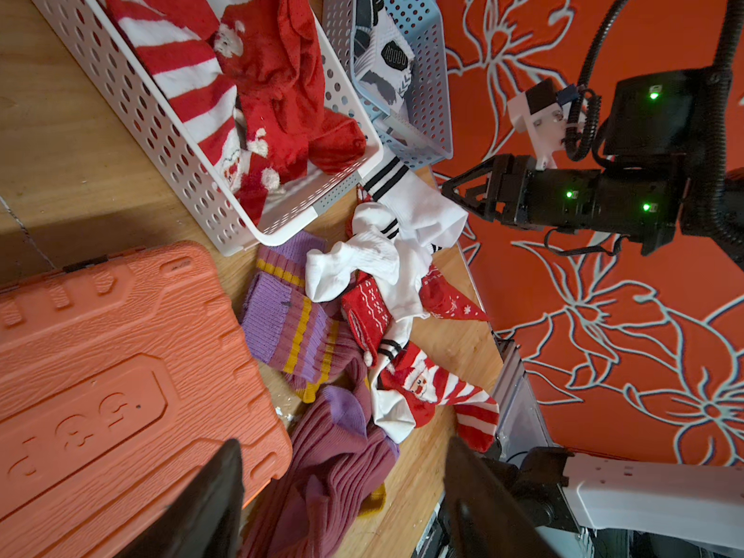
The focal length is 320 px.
Input: Gripper needs to face the blue basket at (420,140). What's the shift across and up/down? Use metres. Use signs: + is right and up.
Output: +0.108, +0.044
Input: Is the orange case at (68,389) leftwards compared to the claw? (yes/no)
Output: Yes.
Input: Looking at this photo, what's the depth of the striped Santa sock at (168,30)? Use metres.
Output: 0.228
